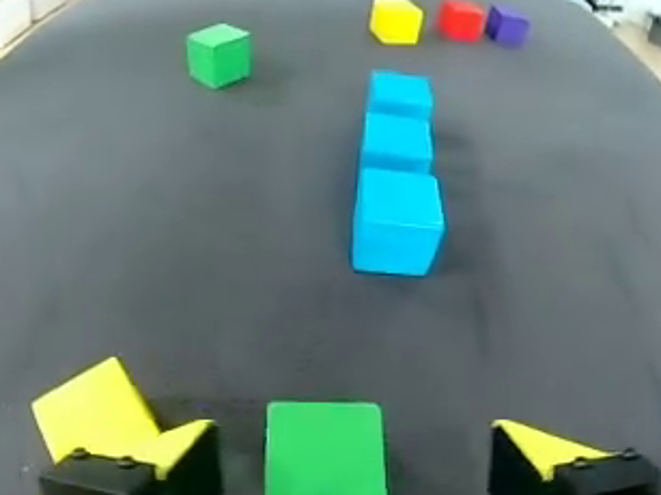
<question>Would carrying the yellow cube near (397, 22) to the blue cube near (397, 218) move it farther from the camera or closer to the camera?
[1] closer [2] farther</question>
<answer>1</answer>
<question>Tell me if the blue cube near (397, 218) is up or down from the yellow cube near (397, 22) in this photo.
[1] down [2] up</question>
<answer>1</answer>
<question>The green cube near (326, 448) is where the purple cube near (509, 29) has to end up. Which way does it move, left or right?
[1] right [2] left</question>
<answer>2</answer>
<question>What is the depth of the purple cube near (509, 29) relative to the blue cube near (397, 218), as seen from the camera: farther or closer?
[1] farther [2] closer</question>
<answer>1</answer>
<question>State whether the purple cube near (509, 29) lies to the right or left of the yellow cube near (397, 22) as seen in the image.
[1] left [2] right</question>
<answer>2</answer>
<question>To bring the blue cube near (397, 218) to the purple cube near (509, 29), is the motion to the right or to the left in the image?
[1] left [2] right</question>
<answer>2</answer>
